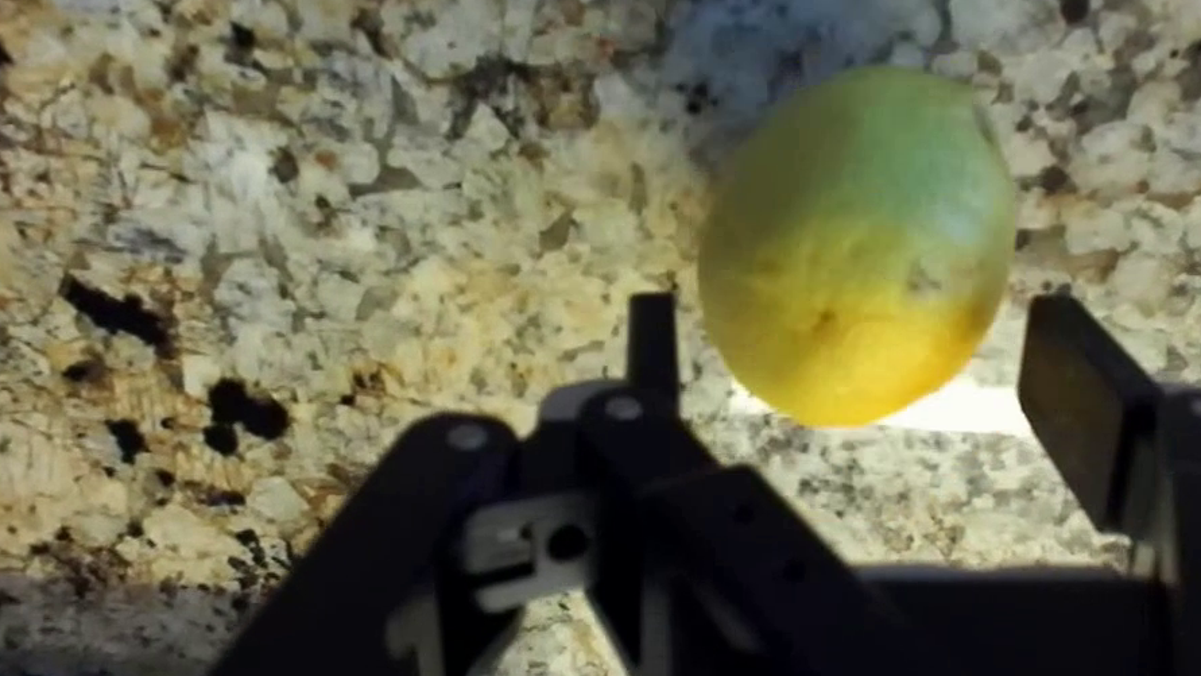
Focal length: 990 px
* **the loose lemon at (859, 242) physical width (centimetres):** 5.4
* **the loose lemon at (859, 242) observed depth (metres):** 0.158
